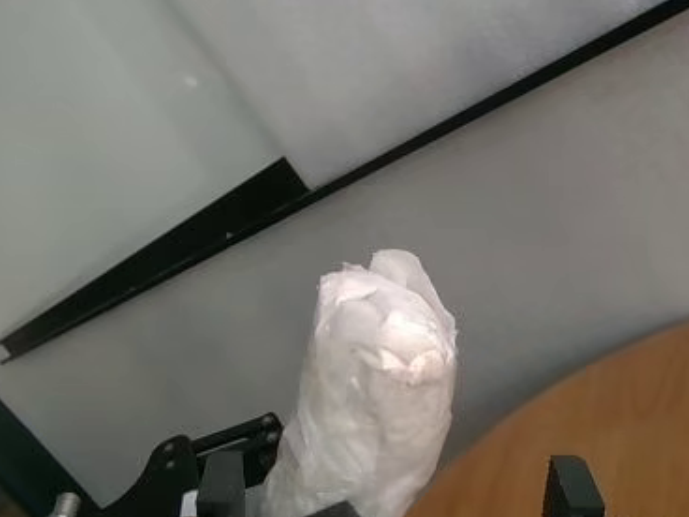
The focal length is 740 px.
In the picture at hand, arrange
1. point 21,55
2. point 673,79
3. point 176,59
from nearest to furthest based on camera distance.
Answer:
1. point 673,79
2. point 176,59
3. point 21,55

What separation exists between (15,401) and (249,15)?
1.70m

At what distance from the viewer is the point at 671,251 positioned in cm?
60.1

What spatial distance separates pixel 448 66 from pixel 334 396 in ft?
1.43

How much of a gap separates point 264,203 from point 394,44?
291mm

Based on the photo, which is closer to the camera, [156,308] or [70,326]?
[156,308]

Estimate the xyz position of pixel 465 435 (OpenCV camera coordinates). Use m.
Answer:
(0.150, 0.221, 0.915)

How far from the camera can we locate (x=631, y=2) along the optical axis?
0.48 metres

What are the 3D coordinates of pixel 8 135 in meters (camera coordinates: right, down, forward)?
(-0.500, -0.182, 1.100)

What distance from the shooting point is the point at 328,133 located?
0.71m

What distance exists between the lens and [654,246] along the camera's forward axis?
1.988 ft

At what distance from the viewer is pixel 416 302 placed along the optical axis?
0.679ft

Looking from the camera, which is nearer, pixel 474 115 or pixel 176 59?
pixel 474 115

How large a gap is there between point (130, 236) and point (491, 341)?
563 millimetres

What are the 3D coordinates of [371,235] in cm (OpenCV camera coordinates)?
(2.9, -2.5, 79.5)

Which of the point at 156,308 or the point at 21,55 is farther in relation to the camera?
the point at 156,308

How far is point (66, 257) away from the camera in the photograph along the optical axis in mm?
1236

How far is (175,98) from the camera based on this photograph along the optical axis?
2.720ft

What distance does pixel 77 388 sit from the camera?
1662 mm

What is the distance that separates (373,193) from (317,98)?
12.0 centimetres

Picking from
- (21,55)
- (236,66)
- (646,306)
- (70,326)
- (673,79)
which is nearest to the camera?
(673,79)

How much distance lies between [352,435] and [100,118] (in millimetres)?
826

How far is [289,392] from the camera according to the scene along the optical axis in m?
1.10
